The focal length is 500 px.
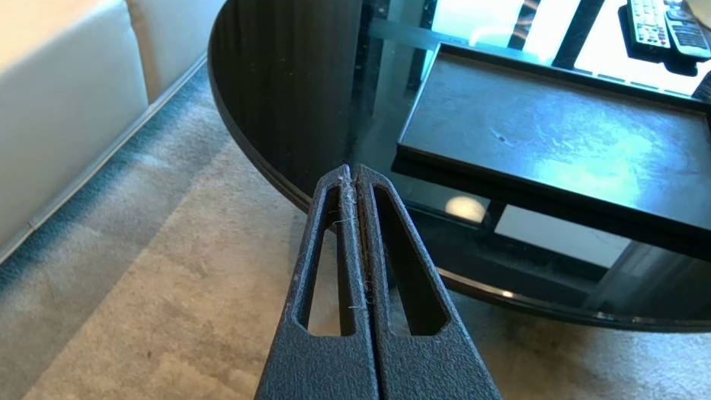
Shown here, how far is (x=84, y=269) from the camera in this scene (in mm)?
924

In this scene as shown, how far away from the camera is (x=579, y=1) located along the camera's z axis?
0.894m

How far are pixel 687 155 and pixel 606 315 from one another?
0.919ft

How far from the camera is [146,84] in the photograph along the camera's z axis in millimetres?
1041

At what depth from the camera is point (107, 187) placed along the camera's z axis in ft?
3.563

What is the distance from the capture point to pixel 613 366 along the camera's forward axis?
898 mm

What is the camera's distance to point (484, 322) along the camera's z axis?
930 millimetres

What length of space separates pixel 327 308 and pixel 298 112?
1.353 feet

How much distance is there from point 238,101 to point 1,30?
0.441m

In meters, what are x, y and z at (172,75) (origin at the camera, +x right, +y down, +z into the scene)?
(-0.419, -0.285, 1.107)

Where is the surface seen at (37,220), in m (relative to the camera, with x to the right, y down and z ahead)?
(-0.563, 0.036, 0.828)

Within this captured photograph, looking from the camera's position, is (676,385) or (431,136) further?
(676,385)

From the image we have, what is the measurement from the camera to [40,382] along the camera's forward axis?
76.5cm

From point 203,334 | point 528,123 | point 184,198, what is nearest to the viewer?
point 528,123

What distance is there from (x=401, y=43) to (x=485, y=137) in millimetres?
229

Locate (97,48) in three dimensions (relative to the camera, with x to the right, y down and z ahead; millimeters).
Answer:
(-456, -268, 842)

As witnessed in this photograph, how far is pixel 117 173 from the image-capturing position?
1.118 m

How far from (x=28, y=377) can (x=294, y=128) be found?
0.636 metres

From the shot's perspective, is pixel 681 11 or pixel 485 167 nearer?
pixel 485 167

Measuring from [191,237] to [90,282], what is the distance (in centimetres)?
21.0

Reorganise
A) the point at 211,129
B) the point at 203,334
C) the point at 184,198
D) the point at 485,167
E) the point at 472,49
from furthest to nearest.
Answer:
the point at 211,129 > the point at 184,198 > the point at 203,334 > the point at 472,49 > the point at 485,167

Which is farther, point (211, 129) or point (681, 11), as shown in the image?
point (211, 129)

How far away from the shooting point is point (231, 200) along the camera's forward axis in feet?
3.540
